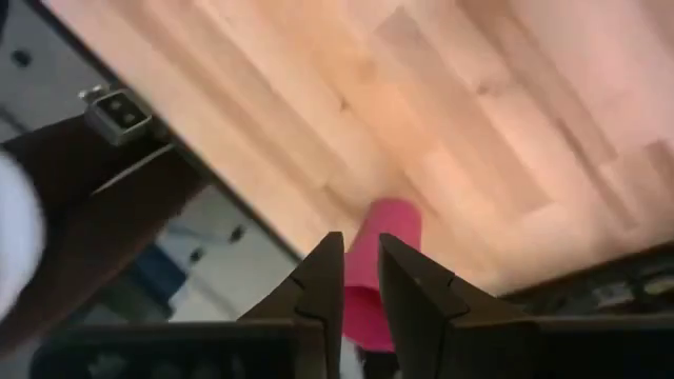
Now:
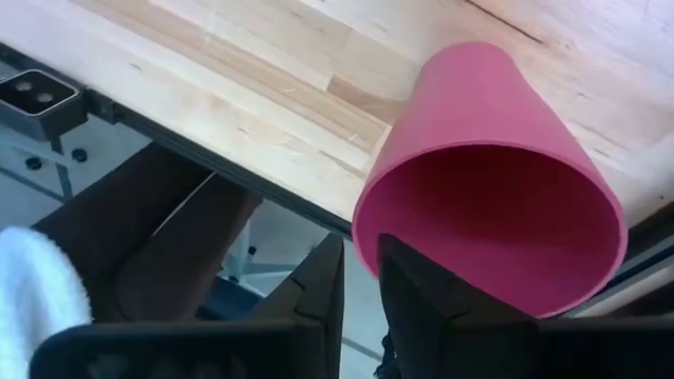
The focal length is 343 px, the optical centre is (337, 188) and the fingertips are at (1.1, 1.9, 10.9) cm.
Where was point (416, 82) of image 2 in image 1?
[371, 207]
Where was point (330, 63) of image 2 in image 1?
[328, 176]
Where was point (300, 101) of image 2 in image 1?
[300, 186]
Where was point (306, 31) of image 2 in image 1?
[323, 157]
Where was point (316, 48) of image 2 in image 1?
[324, 167]
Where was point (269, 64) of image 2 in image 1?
[293, 162]
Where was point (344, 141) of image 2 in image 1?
[315, 213]
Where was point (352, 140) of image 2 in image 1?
[320, 214]
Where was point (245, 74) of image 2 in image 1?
[277, 160]
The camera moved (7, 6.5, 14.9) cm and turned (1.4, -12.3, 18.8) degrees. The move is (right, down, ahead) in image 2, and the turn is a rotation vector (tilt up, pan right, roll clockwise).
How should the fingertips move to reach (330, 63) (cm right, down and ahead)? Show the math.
In image 1: (328, 176)
Lens distortion: small
Without the rotation = (328, 176) rotated by (-1.4, 12.3, -18.8) degrees = (399, 176)
Shift in y = 176 - 63 = 113 px
Pixels from centre = 176 - 188 = -12 px
Depth = (focal length * move down - pixels from centre * move ahead) / shift = (343 * 6.5 - (-12) * 14.9) / 113 = (2229.5 - (-178.8)) / 113 = 2408.3 / 113 = 21.3 cm
Right of the camera = (x - centre x) * depth / focal length = (330 - 337) * 21.3 / 343 = -0.4 cm
Down from the camera = (y - centre y) * depth / focal length = (63 - 188) * 21.3 / 343 = -7.8 cm
Offset = (right, down, depth) - fingertips = (-0.4, -7.8, 21.3) - (1.1, 1.9, 10.9) = (-1.5, -9.7, 10.4) cm
If I closed now, would that point be between the fingertips? no
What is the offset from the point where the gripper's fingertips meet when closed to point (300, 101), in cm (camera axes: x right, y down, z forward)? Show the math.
In image 1: (300, 186)
Lens distortion: small
Without the rotation = (300, 186) rotated by (-1.4, 12.3, -18.8) degrees = (375, 194)
Shift in y = 194 - 101 = 93 px
Pixels from centre = 194 - 188 = 6 px
Depth = (focal length * move down - pixels from centre * move ahead) / shift = (343 * 6.5 - 6 * 14.9) / 93 = (2229.5 - 89.4) / 93 = 2140.1 / 93 = 23.0 cm
Right of the camera = (x - centre x) * depth / focal length = (300 - 337) * 23.0 / 343 = -2.5 cm
Down from the camera = (y - centre y) * depth / focal length = (101 - 188) * 23.0 / 343 = -5.8 cm
Offset = (right, down, depth) - fingertips = (-2.5, -5.8, 23.0) - (1.1, 1.9, 10.9) = (-3.6, -7.7, 12.1) cm
If I closed now, would that point be between the fingertips? no
